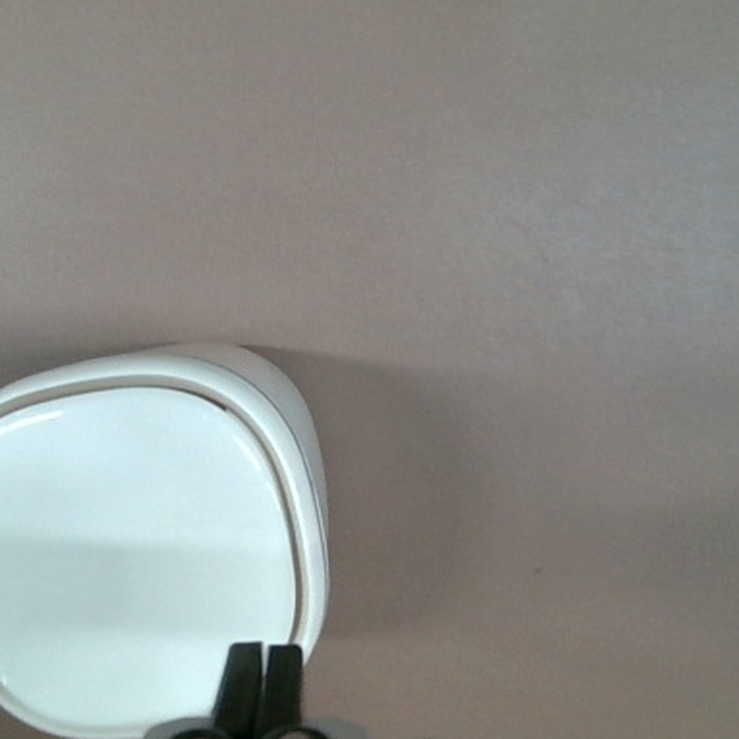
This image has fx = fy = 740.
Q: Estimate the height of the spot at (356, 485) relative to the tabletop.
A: 0.000 m
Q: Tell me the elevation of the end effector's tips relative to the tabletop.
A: 0.213 m
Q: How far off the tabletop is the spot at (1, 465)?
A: 0.126 m
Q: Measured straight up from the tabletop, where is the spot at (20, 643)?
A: 0.127 m
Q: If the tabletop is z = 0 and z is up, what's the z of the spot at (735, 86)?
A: 0.000 m
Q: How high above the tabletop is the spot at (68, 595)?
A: 0.127 m
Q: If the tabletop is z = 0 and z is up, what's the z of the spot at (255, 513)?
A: 0.126 m
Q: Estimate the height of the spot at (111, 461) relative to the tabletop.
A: 0.126 m
